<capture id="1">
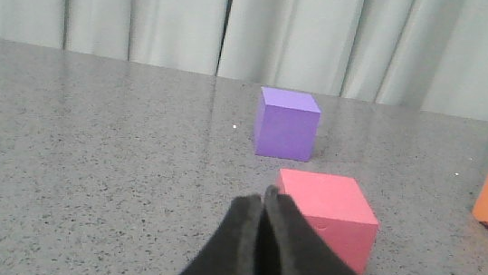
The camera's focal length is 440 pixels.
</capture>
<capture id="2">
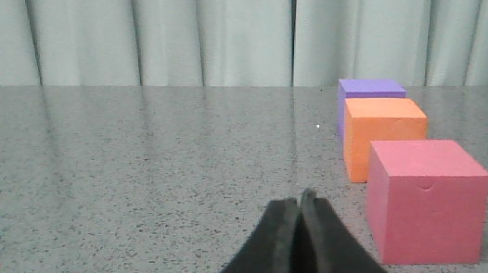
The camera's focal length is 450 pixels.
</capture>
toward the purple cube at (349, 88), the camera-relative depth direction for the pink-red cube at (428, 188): farther
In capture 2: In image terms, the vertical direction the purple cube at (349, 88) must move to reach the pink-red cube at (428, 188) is down.
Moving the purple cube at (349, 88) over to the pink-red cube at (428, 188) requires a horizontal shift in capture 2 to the right.
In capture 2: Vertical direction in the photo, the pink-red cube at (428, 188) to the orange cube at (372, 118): up.
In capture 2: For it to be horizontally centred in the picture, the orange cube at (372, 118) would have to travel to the left.
